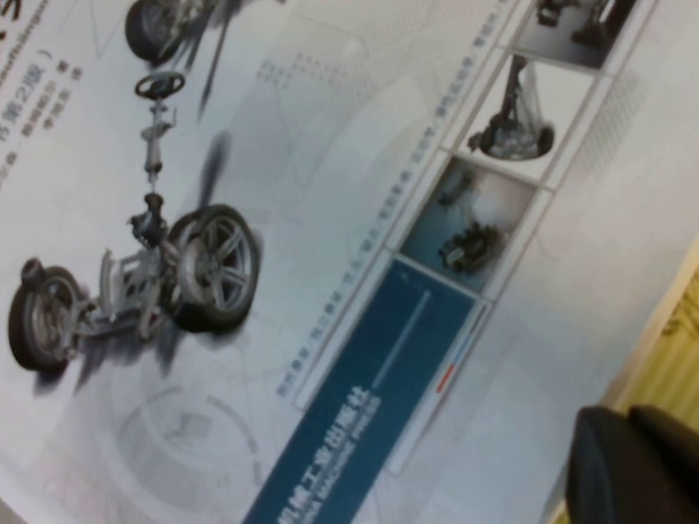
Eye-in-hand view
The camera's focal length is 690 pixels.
Guess how far point <391, 79> is from the lens. Tell me briefly.
=> It's 19 cm away.
Which one's further back, point <572, 230> or point <306, 223>? Tell me briefly.
=> Farther: point <306, 223>
I'd like to know which is nearer the camera: point <579, 283> or point <211, 335>. Tell me briefly.
=> Point <579, 283> is in front.
Report the depth value at point <693, 289>. Tell me briefly.
=> Point <693, 289> sits about 15 cm away.
Please determine how far apart point <306, 223> and point <579, 283> are. Tell me briefly.
=> About 7 cm apart.
Please tell me the depth of point <440, 438> as seen from the camera. Tell me briefly.
=> Maybe 16 cm.
